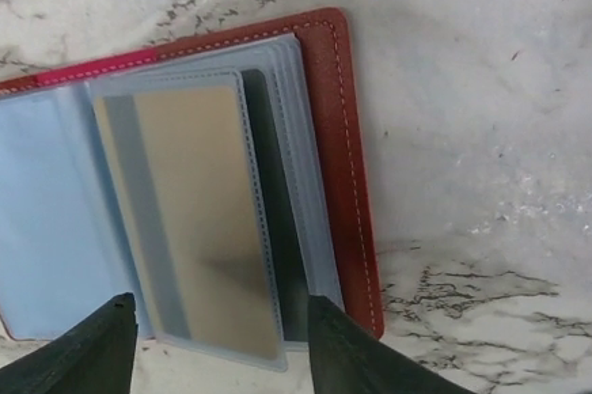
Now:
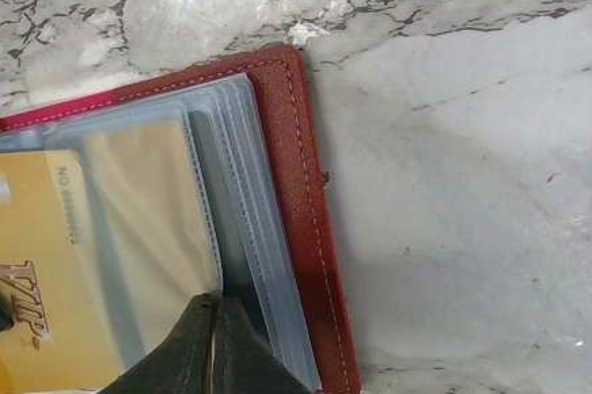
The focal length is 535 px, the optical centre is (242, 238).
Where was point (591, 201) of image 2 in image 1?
[550, 76]
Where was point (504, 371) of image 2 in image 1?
[473, 245]
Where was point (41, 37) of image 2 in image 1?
out of view
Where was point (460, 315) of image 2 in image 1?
[435, 195]
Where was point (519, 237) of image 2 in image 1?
[487, 114]
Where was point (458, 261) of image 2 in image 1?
[432, 142]
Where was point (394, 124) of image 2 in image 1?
[373, 11]
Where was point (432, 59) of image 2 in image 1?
out of view
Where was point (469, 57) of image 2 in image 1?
out of view
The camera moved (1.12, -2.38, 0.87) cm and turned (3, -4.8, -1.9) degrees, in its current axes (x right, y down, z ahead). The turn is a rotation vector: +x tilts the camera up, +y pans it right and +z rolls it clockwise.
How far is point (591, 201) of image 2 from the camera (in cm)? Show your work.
In image 1: (550, 76)
Lens distortion: small
With the camera's turn undone = (550, 76) rotated by (-3, 4.8, 1.9) degrees = (613, 110)
Disparity in y = 110 - 201 = -91 px
Pixels from centre = 110 - 238 = -128 px
Depth = (focal length · move down - pixels from centre · move ahead) / disparity = (535 · (-2.38) - (-128) · 0.87) / (-91) = (-1273.3 - (-111.36)) / (-91) = -1161.94 / (-91) = 12.8 cm
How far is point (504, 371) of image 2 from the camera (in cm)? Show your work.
In image 1: (473, 245)
Lens distortion: small
With the camera's turn undone = (473, 245) rotated by (-3, 4.8, 1.9) degrees = (528, 283)
Disparity in y = 283 - 371 = -88 px
Pixels from centre = 283 - 238 = 45 px
Depth = (focal length · move down - pixels from centre · move ahead) / disparity = (535 · (-2.38) - 45 · 0.87) / (-88) = (-1273.3 - 39.15) / (-88) = -1312.45 / (-88) = 14.9 cm
